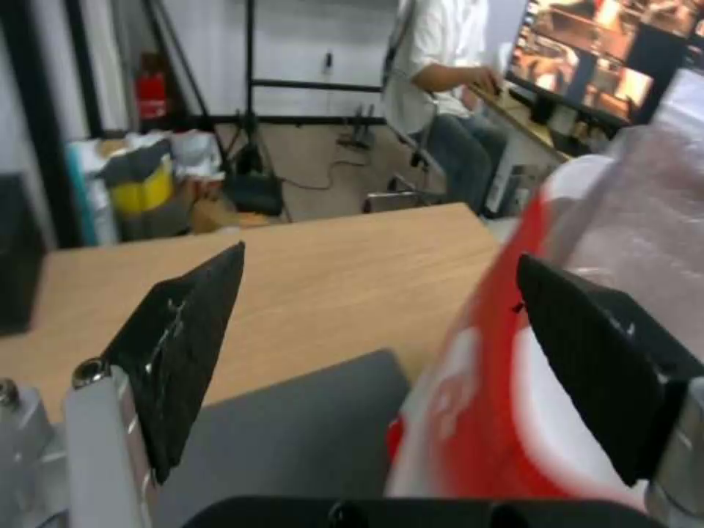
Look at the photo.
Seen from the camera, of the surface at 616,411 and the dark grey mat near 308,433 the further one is the dark grey mat near 308,433.
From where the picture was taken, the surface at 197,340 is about 3.9 inches away.
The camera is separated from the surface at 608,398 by 3.5 inches.
